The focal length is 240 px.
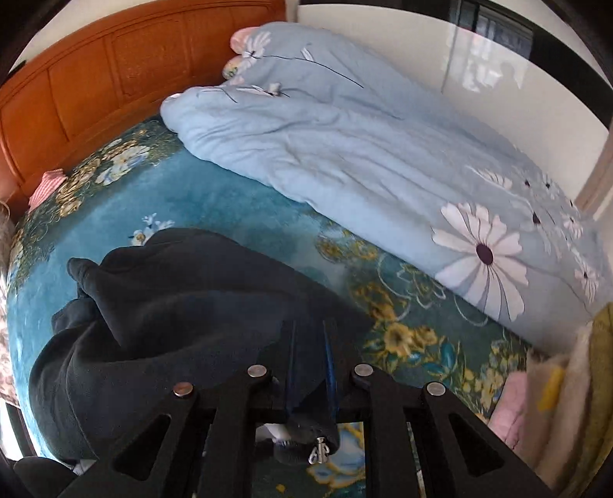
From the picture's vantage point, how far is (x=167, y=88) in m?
0.742

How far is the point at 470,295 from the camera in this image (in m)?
0.262

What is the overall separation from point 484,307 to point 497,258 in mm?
80

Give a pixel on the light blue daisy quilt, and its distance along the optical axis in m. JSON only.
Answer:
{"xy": [345, 152], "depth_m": 0.423}

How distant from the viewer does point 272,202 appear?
0.399 metres

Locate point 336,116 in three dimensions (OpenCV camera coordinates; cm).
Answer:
(7.2, -31.7, 50.2)

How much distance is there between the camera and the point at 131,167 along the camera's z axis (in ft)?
1.671

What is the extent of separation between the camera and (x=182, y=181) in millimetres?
448

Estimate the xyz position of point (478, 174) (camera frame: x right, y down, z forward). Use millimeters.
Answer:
(395, -178, 423)

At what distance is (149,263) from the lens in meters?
0.265

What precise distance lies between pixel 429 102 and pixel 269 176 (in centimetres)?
63.0

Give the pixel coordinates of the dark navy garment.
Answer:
[171, 308]

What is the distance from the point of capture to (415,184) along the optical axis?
1.200ft

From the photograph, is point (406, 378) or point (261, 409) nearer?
point (261, 409)

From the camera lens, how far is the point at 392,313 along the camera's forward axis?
10.80 inches

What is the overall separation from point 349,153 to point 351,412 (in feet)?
1.424

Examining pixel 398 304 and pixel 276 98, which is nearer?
pixel 398 304

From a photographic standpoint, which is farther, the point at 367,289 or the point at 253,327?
the point at 367,289

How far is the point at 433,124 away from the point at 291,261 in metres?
0.690
